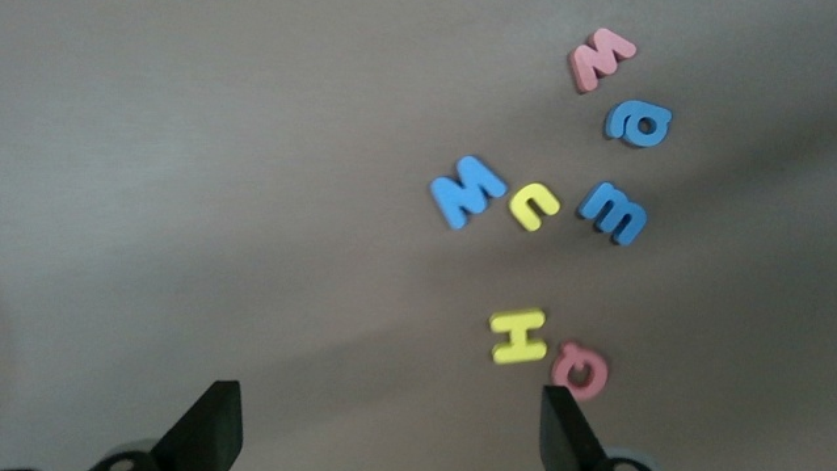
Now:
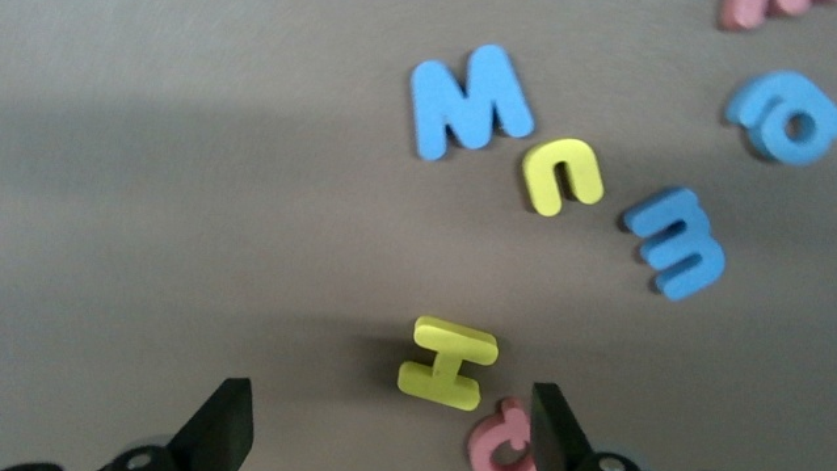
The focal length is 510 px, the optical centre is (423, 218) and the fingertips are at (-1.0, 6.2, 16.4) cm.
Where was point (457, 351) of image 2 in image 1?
[520, 325]
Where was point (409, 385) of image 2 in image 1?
[501, 356]
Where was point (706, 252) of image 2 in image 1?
[631, 211]
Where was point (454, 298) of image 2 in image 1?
[506, 296]
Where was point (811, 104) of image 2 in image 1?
[645, 111]
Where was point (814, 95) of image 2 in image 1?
[644, 106]
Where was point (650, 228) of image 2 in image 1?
[594, 212]
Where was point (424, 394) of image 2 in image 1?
[512, 358]
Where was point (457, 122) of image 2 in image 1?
[465, 202]
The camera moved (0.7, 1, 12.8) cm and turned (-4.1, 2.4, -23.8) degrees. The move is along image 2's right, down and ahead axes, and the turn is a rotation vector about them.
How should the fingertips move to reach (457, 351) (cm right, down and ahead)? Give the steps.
In image 1: (520, 325)
Lens distortion: small
Corrected for the turn = (520, 325) rotated by (4.1, -2.4, 23.8) degrees = (454, 313)
Shift in y = 313 - 351 = -38 px
Pixels from centre = 313 - 218 = 95 px
Depth = (focal length * move down - pixels from centre * move ahead) / shift = (510 * 1 - 95 * 12.8) / (-38) = (510 - 1216) / (-38) = -706 / (-38) = 18.6 cm
Right of the camera = (x - centre x) * depth / focal length = (457 - 423) * 18.6 / 510 = 1.2 cm
Down from the camera = (y - centre y) * depth / focal length = (351 - 218) * 18.6 / 510 = 4.9 cm
From the fingertips = (right, down, depth) - fingertips = (1.2, 4.9, 18.6) - (-1.0, 6.2, 16.4) = (2.2, -1.3, 2.2) cm
Between the fingers? no
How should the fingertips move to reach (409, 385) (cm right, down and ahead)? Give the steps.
In image 1: (501, 356)
Lens distortion: small
Corrected for the turn = (501, 356) rotated by (4.1, -2.4, 23.8) degrees = (425, 333)
Shift in y = 333 - 385 = -52 px
Pixels from centre = 333 - 218 = 115 px
Depth = (focal length * move down - pixels from centre * move ahead) / shift = (510 * 1 - 115 * 12.8) / (-52) = (510 - 1472) / (-52) = -962 / (-52) = 18.5 cm
Right of the camera = (x - centre x) * depth / focal length = (409 - 423) * 18.5 / 510 = -0.5 cm
Down from the camera = (y - centre y) * depth / focal length = (385 - 218) * 18.5 / 510 = 6.1 cm
From the fingertips = (right, down, depth) - fingertips = (-0.5, 6.1, 18.5) - (-1.0, 6.2, 16.4) = (0.5, -0.1, 2.1) cm
Between the fingers? no
